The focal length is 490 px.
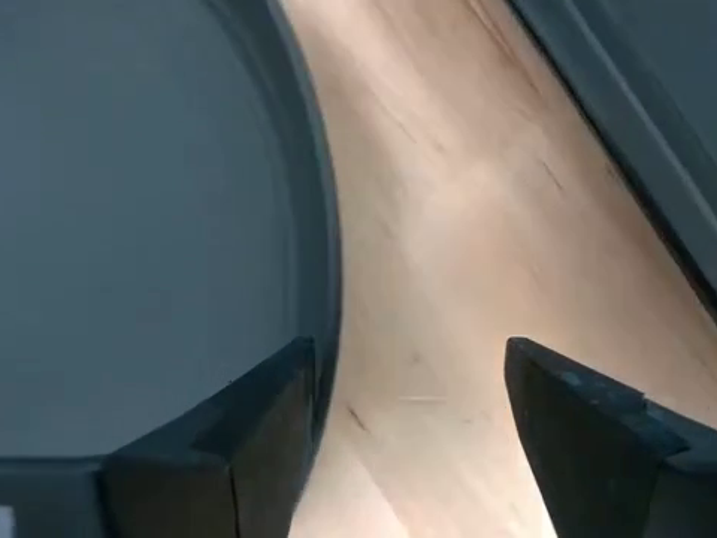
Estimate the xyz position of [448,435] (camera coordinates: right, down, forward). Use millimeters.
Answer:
(23, 43, 123)

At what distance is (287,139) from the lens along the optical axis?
4.96 inches

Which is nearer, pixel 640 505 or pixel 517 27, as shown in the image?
pixel 640 505

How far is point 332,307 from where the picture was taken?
0.13 m

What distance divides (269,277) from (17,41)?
10.2cm

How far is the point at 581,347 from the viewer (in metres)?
0.11

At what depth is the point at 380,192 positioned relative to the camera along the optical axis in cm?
12.4

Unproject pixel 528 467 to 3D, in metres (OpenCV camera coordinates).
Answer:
(0.043, 0.050, 0.119)

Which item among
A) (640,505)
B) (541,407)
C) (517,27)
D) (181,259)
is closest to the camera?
(640,505)

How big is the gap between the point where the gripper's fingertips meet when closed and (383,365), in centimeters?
2.0

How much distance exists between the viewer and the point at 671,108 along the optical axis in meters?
0.10

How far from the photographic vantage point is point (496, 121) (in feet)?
0.38

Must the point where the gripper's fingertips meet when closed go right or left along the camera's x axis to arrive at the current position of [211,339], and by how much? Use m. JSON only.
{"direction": "left", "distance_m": 0.054}

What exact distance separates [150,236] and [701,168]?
5.47 inches

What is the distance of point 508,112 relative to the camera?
11.4 cm

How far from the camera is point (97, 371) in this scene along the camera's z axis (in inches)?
5.66

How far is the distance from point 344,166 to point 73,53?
8.6cm

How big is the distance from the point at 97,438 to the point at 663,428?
14.7 centimetres

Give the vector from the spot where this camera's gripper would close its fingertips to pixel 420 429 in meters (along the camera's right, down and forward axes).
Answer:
(0.003, 0.023, 0.016)

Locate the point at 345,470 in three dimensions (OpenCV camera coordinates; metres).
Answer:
(-0.003, 0.055, 0.131)

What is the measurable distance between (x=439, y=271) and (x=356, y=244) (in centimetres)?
2.3

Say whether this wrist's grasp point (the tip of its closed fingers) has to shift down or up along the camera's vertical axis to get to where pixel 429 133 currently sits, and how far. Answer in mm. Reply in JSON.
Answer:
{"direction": "up", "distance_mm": 53}

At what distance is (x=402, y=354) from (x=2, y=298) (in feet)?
0.41

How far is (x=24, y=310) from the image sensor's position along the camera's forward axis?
0.488 feet

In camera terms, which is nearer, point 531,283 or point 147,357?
point 531,283

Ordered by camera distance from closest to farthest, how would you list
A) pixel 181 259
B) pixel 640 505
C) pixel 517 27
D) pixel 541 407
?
pixel 640 505 → pixel 541 407 → pixel 517 27 → pixel 181 259

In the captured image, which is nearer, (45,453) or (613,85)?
(613,85)
